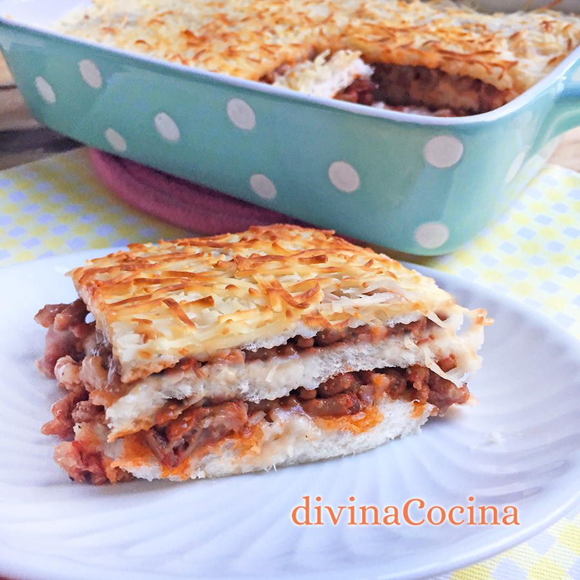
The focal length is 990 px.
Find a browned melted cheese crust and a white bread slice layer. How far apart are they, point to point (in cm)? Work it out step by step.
Browned melted cheese crust: pixel (246, 293), depth ≈ 23.2 cm
White bread slice layer: pixel (297, 373), depth ≈ 23.8 cm
Gap in the image plane ≈ 2.3 cm
Depth gap = 23.8 - 23.2 = 0.6 cm
Total distance = sqrt(gap in the image plane^2 + depth gap^2) = sqrt(2.3^2 + 0.6^2) = 2.4 cm
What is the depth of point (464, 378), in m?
0.250
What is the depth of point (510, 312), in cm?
26.6
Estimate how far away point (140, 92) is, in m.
0.321
